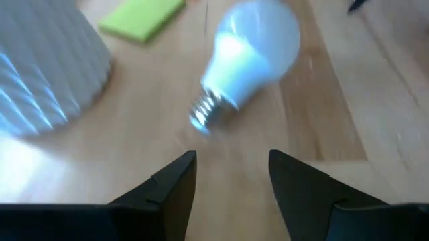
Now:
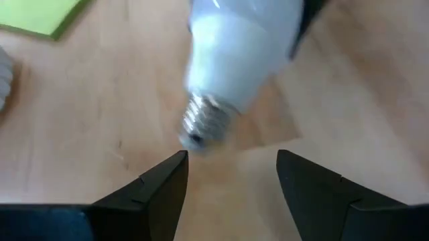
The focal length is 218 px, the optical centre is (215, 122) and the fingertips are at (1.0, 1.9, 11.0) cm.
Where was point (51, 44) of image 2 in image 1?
[142, 46]
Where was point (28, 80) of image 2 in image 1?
[121, 74]
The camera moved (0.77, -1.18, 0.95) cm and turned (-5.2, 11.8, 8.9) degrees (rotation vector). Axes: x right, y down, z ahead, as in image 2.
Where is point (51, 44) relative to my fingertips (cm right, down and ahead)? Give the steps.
In image 1: (142, 46)
Lens distortion: small, but the point shifts too little to triangulate reliably
Estimated depth: about 16.5 cm
Right of the camera: about -12.7 cm
Down from the camera: about -6.0 cm
From the fingertips = (right, down, depth) - fingertips = (-12.7, -6.0, 16.5) - (1.0, 1.9, 11.0) = (-13.7, -7.9, 5.5) cm
Between the fingers? no
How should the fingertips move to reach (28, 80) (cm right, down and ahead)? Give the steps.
In image 1: (121, 74)
Lens distortion: small
Without the rotation = (121, 74) rotated by (5.2, -11.8, -8.9) degrees = (49, 67)
Parallax in x = 49 - 28 = 21 px
Pixels from centre = 49 - 215 = -166 px
Depth = (focal length * move right - pixels from centre * move ahead) / parallax = (218 * 0.77 - (-166) * 0.95) / 21 = (167.86 - (-157.7)) / 21 = 325.56 / 21 = 15.5 cm
Right of the camera: about -13.5 cm
Down from the camera: about -3.0 cm
From the fingertips = (right, down, depth) - fingertips = (-13.5, -3.0, 15.5) - (1.0, 1.9, 11.0) = (-14.5, -4.9, 4.5) cm
Between the fingers? no
